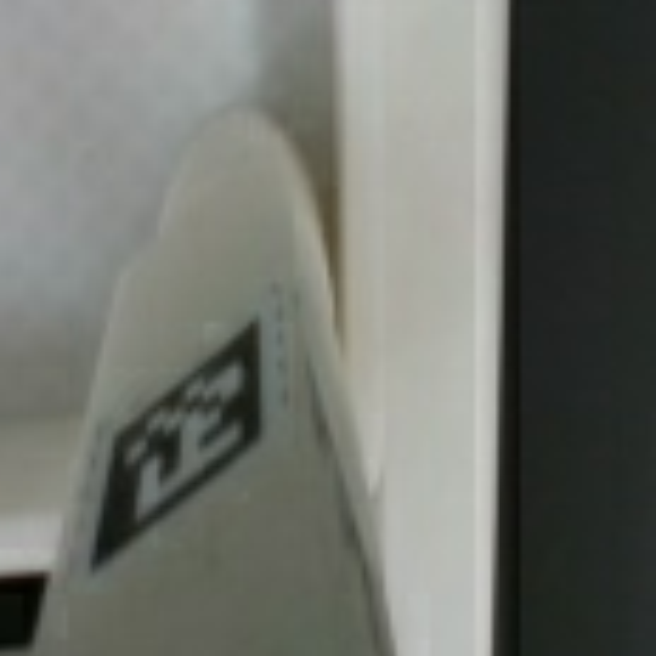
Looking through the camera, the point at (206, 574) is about 3.2 inches away.
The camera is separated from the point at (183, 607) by 3.1 inches.
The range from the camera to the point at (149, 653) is 3.0 inches.
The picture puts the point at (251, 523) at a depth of 3.3 inches.
